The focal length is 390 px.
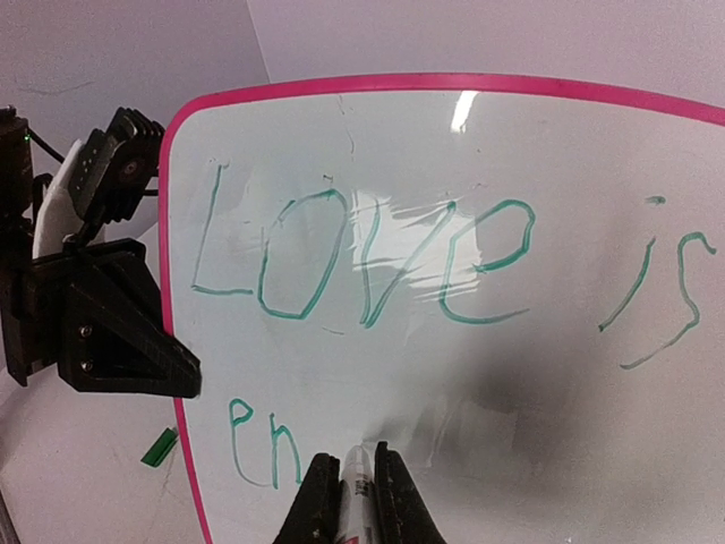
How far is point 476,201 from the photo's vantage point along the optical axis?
110 millimetres

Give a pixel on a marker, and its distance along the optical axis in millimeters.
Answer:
[357, 489], 77 millimeters

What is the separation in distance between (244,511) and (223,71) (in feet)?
2.219

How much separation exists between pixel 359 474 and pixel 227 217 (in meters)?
0.105

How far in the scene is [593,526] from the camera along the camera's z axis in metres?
0.109

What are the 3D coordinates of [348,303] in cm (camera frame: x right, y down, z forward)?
(-0.2, 1.0, 13.1)

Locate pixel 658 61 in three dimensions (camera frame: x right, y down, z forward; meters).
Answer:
(0.332, -0.230, 0.292)

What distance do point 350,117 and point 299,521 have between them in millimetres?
113

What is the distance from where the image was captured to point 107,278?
0.167m

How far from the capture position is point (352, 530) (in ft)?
0.205

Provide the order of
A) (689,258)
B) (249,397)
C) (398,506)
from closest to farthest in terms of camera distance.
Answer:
(398,506)
(689,258)
(249,397)

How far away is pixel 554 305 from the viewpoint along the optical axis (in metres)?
0.106

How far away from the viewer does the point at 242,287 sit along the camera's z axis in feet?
0.482

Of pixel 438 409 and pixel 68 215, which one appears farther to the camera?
pixel 68 215

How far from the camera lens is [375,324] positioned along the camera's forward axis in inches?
5.08

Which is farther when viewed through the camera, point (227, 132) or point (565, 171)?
point (227, 132)

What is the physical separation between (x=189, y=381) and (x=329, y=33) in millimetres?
574

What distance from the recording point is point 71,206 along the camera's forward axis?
6.30 inches
